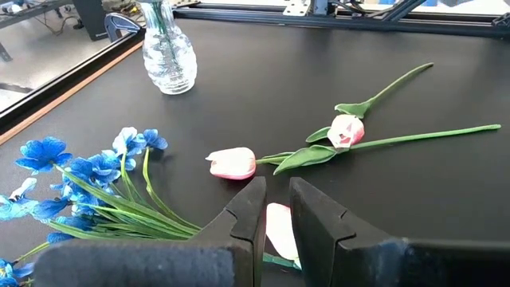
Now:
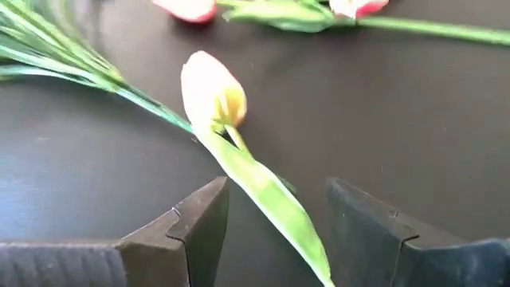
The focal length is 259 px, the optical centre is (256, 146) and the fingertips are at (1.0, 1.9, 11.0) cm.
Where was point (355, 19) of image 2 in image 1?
[349, 147]
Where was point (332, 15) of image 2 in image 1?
[334, 149]
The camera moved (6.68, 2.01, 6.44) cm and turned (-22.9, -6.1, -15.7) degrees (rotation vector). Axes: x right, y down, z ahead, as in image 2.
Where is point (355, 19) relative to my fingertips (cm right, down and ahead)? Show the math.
In image 1: (349, 147)
Lens distortion: small
Corrected for the turn = (349, 147) rotated by (22.9, 6.1, 15.7) degrees = (399, 70)
Disparity in y = 70 - 19 = 51 px
Pixels from centre = 70 - 146 = -76 px
Depth = (focal length * move down - pixels from centre * move ahead) / disparity = (259 * 2.01 - (-76) * 6.44) / 51 = (520.59 - (-489.44)) / 51 = 1010.03 / 51 = 19.8 cm
Right of the camera = (x - centre x) * depth / focal length = (355 - 256) * 19.8 / 259 = 7.6 cm
Down from the camera = (y - centre y) * depth / focal length = (19 - 146) * 19.8 / 259 = -9.7 cm
From the fingertips = (right, down, depth) - fingertips = (7.6, -9.7, 19.8) - (1.0, 1.9, 11.0) = (6.6, -11.6, 8.8) cm
Would the fingertips close on that exact spot? no
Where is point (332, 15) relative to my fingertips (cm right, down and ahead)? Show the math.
In image 1: (334, 149)
Lens distortion: small
Corrected for the turn = (334, 149) rotated by (22.9, 6.1, 15.7) degrees = (382, 68)
Disparity in y = 68 - 15 = 53 px
Pixels from centre = 68 - 146 = -78 px
Depth = (focal length * move down - pixels from centre * move ahead) / disparity = (259 * 2.01 - (-78) * 6.44) / 53 = (520.59 - (-502.32)) / 53 = 1022.91 / 53 = 19.3 cm
Right of the camera = (x - centre x) * depth / focal length = (332 - 256) * 19.3 / 259 = 5.7 cm
Down from the camera = (y - centre y) * depth / focal length = (15 - 146) * 19.3 / 259 = -9.8 cm
From the fingertips = (right, down, depth) - fingertips = (5.7, -9.8, 19.3) - (1.0, 1.9, 11.0) = (4.7, -11.7, 8.3) cm
Would the fingertips close on that exact spot? no
